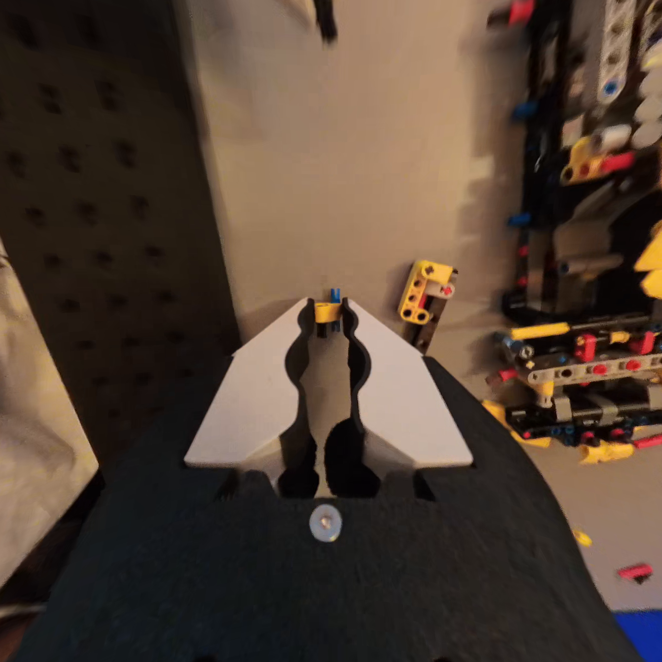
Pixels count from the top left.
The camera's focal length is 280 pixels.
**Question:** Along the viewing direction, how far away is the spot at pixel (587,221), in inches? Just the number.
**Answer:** 5.2

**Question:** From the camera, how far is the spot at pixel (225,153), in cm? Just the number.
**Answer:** 13.7

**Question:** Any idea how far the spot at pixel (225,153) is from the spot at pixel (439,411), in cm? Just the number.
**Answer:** 15.0

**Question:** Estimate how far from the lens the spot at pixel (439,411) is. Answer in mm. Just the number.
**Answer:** 75

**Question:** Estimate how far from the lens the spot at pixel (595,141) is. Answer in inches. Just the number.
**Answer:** 4.0

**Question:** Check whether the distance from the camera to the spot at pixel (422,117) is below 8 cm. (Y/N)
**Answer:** N

